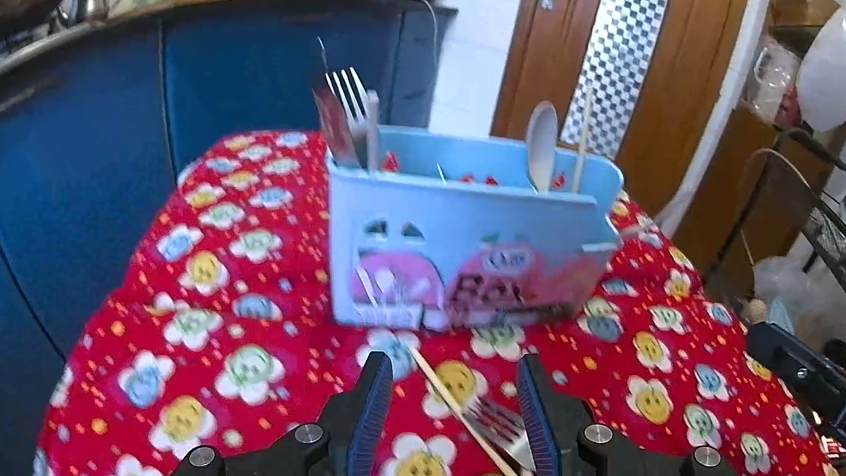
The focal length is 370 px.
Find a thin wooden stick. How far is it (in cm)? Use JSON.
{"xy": [507, 472], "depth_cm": 17.1}
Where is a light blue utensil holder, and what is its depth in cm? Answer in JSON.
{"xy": [424, 249], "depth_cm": 19.8}
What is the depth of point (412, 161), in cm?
22.6
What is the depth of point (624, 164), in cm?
143.5
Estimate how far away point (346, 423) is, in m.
0.083
